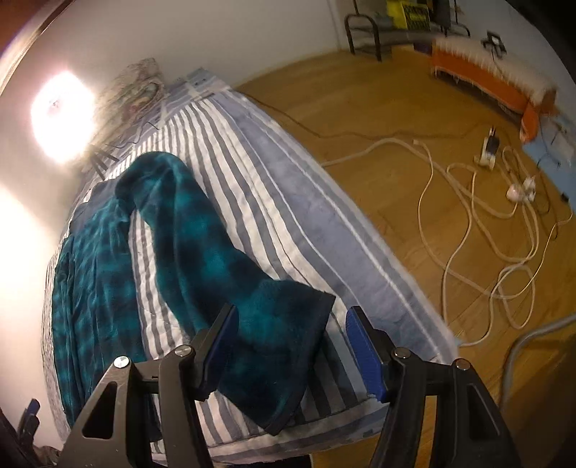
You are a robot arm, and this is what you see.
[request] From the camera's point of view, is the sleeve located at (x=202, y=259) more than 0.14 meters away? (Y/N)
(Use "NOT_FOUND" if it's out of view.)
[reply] Y.
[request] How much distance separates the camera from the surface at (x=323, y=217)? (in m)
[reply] 0.219 meters.
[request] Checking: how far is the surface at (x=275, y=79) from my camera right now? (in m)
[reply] 1.243 meters.
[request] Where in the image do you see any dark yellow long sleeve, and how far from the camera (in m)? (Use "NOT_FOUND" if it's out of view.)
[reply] NOT_FOUND
